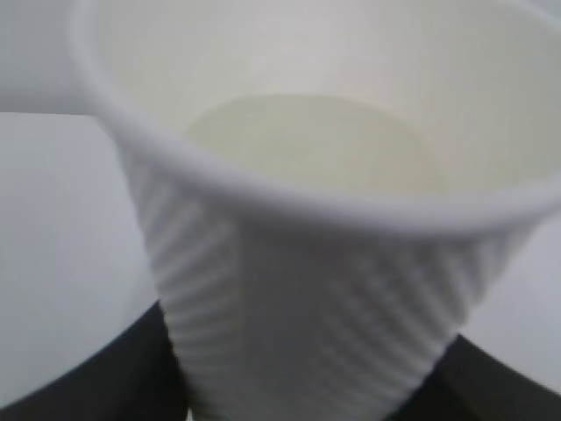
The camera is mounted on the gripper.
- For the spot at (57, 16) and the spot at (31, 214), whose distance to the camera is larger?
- the spot at (57, 16)
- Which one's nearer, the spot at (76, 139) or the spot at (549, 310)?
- the spot at (549, 310)
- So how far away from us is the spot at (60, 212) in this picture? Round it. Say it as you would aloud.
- twenty-three centimetres
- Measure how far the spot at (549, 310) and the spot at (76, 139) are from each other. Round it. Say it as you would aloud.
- twenty-nine centimetres
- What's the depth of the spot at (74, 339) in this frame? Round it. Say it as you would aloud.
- eighteen centimetres
